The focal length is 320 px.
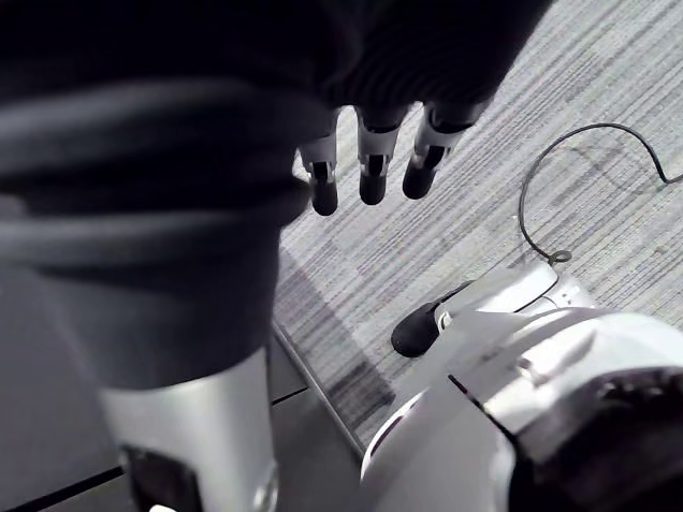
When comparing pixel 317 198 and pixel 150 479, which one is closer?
pixel 150 479

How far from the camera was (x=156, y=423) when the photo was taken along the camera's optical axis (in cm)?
6.8

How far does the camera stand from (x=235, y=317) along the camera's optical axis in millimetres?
67

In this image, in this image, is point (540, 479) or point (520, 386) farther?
point (520, 386)

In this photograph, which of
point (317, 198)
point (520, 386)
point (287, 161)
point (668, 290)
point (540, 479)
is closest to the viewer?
point (287, 161)

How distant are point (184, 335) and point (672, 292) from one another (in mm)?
695

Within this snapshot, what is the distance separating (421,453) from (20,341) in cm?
19.1

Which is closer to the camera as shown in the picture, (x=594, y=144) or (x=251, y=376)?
(x=251, y=376)

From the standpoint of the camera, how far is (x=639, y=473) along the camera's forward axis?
8.6 centimetres

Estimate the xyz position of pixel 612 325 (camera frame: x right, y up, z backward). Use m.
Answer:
(0.108, -0.028, -0.132)

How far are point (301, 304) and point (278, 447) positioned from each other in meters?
0.407

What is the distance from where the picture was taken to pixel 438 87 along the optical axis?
0.083m

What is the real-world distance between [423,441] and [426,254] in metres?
0.489

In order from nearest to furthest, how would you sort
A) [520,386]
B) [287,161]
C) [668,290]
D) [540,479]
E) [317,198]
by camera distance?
[287,161] < [540,479] < [520,386] < [317,198] < [668,290]

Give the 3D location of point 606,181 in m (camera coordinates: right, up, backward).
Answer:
(0.429, 0.120, -0.543)

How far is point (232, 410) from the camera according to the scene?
0.074 metres

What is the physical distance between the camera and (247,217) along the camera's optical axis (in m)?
0.058

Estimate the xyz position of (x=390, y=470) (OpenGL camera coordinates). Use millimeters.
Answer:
(19, -85, -127)

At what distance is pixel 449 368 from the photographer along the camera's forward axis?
171 millimetres

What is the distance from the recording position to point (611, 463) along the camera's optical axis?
0.090m

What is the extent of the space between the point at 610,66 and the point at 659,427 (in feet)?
2.300

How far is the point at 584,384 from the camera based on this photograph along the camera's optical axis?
0.351 ft

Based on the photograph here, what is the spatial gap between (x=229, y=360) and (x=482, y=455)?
9.3 cm
